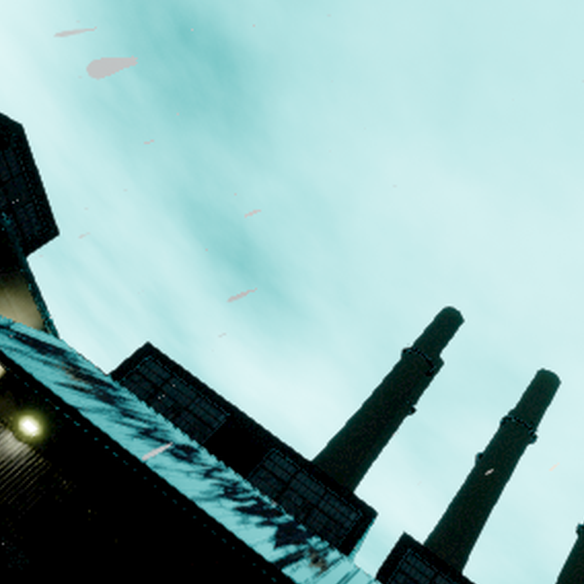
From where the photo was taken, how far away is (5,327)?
1936cm

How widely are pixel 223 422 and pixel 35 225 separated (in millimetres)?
9285

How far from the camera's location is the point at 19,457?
21.4m

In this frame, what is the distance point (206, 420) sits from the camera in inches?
1004

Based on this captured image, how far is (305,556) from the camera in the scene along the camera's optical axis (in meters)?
16.5

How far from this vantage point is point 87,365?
878 inches

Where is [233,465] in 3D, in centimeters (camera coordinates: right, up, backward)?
(-177, -610, -2439)

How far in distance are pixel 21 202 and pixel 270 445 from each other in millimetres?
11542

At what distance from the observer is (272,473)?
960 inches

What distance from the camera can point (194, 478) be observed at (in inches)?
662

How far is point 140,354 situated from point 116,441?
1160 cm

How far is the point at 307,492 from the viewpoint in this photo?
78.8 feet

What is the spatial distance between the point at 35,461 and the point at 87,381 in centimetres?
342

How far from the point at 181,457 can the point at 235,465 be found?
6520mm

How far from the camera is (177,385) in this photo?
26.3 meters

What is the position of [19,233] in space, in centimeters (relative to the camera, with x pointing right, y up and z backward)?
(-858, 197, -2417)

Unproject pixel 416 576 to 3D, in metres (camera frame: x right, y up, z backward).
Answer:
(4.38, -9.71, -22.38)
